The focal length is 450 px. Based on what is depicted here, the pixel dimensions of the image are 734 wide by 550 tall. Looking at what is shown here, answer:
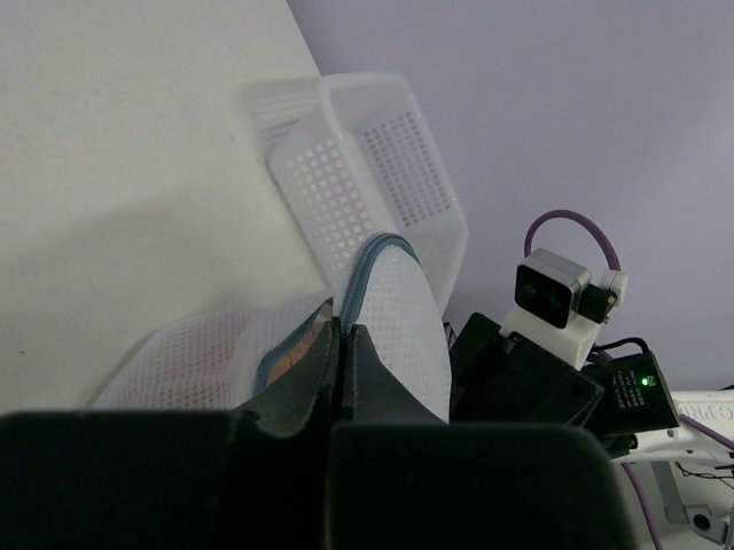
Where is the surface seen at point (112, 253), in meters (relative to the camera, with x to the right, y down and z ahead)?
(-0.161, -0.015, 0.284)

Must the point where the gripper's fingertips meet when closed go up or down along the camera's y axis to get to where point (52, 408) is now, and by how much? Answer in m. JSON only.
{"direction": "down", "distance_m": 0.050}

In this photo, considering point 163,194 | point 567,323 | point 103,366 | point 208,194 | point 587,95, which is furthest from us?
point 587,95

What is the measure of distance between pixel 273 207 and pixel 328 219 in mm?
58

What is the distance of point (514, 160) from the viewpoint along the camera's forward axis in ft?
2.24

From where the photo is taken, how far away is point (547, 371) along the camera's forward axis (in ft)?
0.96

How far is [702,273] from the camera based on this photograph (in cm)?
66.8

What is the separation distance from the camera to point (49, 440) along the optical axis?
32 mm

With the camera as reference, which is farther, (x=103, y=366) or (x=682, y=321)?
(x=682, y=321)

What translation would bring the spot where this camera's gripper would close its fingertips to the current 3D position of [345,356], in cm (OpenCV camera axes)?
(0.1, 0.2, -3.5)

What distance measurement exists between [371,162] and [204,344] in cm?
49.1

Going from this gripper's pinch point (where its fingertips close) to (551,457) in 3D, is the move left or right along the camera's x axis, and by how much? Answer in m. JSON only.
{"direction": "right", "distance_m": 0.019}

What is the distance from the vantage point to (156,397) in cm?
24.3

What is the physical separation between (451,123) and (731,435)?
0.52 metres

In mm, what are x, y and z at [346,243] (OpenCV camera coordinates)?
(-18, -34, 447)

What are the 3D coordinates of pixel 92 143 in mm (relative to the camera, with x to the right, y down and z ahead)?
(-180, -89, 294)

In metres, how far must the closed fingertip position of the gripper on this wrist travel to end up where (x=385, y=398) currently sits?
0.07

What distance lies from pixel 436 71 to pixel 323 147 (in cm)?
35.0

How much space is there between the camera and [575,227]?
0.69 m

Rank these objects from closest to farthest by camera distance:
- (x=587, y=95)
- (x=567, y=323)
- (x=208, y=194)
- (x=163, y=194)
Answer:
(x=567, y=323) < (x=163, y=194) < (x=208, y=194) < (x=587, y=95)

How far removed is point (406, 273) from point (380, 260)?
2.6 centimetres

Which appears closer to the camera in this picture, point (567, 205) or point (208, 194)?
point (208, 194)

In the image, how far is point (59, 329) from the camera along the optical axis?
24.3 centimetres

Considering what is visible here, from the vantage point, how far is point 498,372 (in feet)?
1.01

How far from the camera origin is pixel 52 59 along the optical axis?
0.942 feet

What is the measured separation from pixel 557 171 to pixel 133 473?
0.73m
